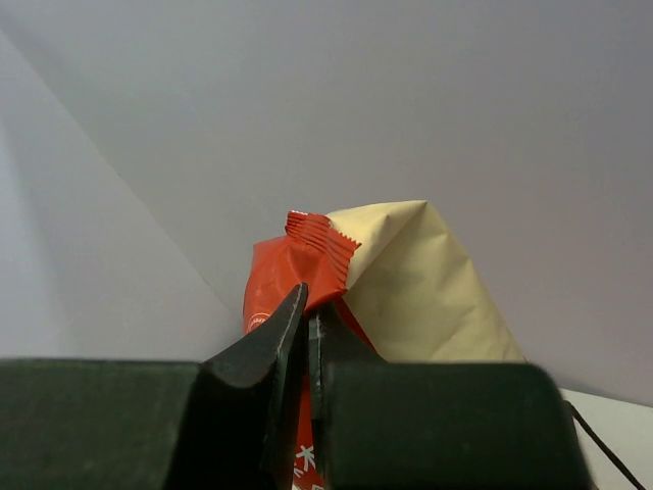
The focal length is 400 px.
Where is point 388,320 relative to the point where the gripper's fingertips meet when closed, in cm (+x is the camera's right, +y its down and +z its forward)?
(3.0, 1.0, 0.6)

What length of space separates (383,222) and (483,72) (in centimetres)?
29.9

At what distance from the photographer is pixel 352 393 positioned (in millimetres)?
32

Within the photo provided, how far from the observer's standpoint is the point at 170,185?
34.16 inches

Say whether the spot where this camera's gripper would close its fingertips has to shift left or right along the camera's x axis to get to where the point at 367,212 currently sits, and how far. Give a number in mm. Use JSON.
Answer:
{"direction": "right", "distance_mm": 21}

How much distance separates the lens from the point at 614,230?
0.39 m

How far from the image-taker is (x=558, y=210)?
0.41m

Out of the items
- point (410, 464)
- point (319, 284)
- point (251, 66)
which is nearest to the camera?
point (410, 464)

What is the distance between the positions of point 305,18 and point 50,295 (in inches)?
29.93

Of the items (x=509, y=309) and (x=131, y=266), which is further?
(x=131, y=266)

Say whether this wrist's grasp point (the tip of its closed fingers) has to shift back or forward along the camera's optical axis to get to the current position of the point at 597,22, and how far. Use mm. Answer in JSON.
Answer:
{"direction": "forward", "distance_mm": 146}

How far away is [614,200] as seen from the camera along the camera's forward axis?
1.205ft

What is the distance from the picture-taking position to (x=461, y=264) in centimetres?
15.8

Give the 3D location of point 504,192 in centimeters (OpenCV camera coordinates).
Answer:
(19.1, -6.3, 42.7)

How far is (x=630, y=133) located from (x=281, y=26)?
372mm

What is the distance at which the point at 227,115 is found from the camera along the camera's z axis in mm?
617

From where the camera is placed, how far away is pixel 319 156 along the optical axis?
0.55m

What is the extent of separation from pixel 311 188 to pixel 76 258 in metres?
0.59

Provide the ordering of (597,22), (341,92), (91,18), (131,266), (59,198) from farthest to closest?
(131,266), (59,198), (91,18), (341,92), (597,22)

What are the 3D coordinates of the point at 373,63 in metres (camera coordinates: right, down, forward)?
(0.050, -0.198, 0.420)

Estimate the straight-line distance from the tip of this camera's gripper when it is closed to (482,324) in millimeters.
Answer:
71

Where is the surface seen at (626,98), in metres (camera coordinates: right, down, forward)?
(0.238, -0.121, 0.313)

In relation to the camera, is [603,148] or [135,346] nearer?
[603,148]

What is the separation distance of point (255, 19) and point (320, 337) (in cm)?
49.4

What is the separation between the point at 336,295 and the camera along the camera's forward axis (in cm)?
11.7

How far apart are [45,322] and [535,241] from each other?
911 mm

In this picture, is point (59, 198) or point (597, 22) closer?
point (597, 22)
